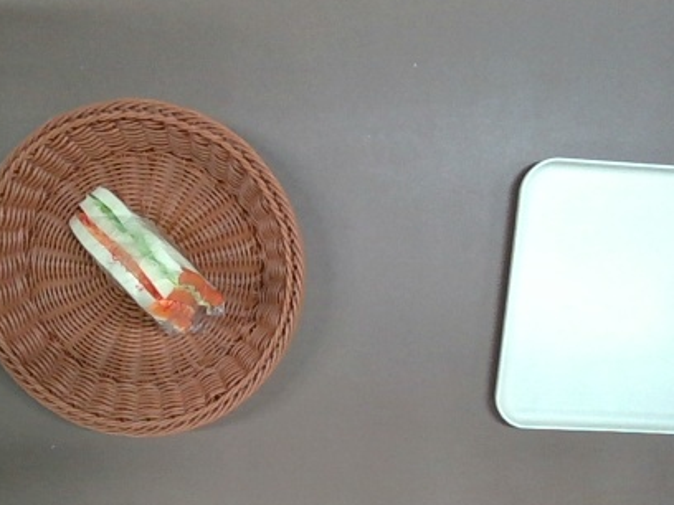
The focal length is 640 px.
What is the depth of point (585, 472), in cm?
66.4
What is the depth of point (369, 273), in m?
0.62
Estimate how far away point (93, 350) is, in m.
0.61
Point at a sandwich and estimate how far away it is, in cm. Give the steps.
Location: (146, 261)
Endpoints: (122, 286), (168, 241)
Size in the image = √((168 - 122)² + (286 - 241)²) = 64 px
Real size ≈ 5.1 cm
Depth = focal length · real size / size in the image = 640 · 5.1 / 64 = 51.0 cm
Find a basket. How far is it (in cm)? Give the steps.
Location: (35, 350)
Endpoints: (137, 101), (137, 434)
Size in the image = 434 - 101 = 333 px
Real size ≈ 29.0 cm
Depth = focal length · real size / size in the image = 640 · 29.0 / 333 = 55.7 cm
